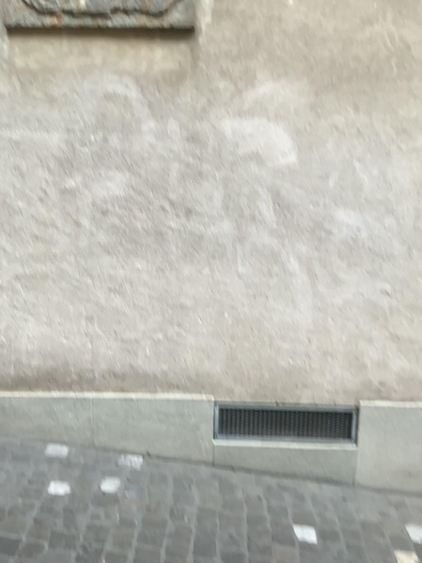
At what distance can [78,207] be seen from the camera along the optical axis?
2.65 meters

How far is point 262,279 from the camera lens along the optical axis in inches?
106

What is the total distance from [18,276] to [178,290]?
72cm

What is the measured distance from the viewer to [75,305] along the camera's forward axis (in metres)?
2.74

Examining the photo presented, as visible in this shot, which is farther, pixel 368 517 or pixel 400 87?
pixel 368 517

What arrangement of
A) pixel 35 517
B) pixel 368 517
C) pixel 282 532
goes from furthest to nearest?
pixel 368 517, pixel 282 532, pixel 35 517

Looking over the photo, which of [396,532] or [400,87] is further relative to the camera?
[396,532]

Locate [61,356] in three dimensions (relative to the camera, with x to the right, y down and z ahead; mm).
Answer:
(-689, 347, 2792)

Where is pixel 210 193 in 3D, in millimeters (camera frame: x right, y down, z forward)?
(-2, -380, 2620)

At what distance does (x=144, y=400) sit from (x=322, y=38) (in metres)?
1.75

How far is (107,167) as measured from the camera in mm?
2609

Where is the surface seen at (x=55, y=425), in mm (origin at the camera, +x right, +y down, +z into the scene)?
(-732, 680, 2857)

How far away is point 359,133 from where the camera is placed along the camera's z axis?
255 centimetres

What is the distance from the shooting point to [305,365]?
2.77 m

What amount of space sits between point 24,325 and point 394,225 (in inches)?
67.1

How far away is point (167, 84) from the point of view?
2.53 m

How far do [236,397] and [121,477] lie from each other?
0.64m

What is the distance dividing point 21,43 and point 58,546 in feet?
6.57

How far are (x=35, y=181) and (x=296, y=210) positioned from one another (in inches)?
44.8

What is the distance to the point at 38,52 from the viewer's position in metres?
2.51

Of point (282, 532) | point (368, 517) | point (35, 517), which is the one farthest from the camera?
point (368, 517)

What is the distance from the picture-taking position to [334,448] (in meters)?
2.85

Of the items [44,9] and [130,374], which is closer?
[44,9]
